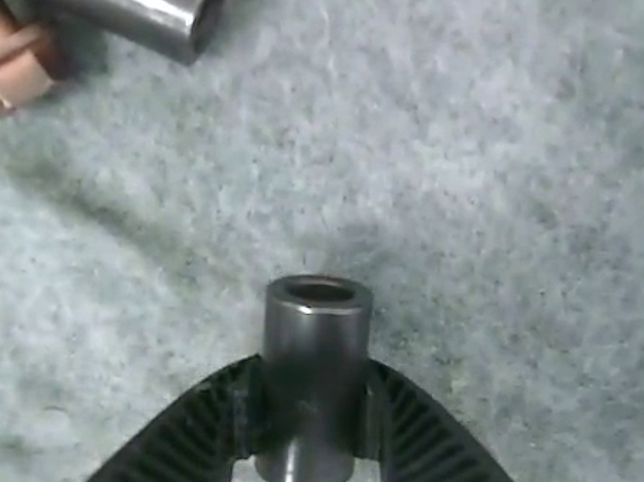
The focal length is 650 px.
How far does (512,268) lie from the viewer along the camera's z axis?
0.420 ft

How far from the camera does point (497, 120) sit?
0.408 feet

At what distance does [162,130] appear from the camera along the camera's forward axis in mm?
123

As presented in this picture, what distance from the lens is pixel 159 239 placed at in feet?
0.411

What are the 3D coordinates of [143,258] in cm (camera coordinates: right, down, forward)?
(-3.4, 0.3, 12.6)

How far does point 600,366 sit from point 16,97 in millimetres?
119

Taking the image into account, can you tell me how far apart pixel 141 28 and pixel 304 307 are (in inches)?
2.08

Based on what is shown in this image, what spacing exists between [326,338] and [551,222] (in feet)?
0.172

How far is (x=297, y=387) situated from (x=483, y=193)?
5.2 centimetres

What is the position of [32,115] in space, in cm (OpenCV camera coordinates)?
(-5.2, -2.3, 12.2)

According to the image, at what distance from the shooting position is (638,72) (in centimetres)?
12.4

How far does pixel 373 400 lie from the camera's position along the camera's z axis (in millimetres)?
113

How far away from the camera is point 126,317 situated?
5.00 inches

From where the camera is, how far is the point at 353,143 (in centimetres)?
12.4

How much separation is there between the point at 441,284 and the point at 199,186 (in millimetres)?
51

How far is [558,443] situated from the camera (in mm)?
132

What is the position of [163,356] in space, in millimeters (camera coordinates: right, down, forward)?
(-31, 23, 128)

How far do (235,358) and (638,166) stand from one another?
0.289 feet
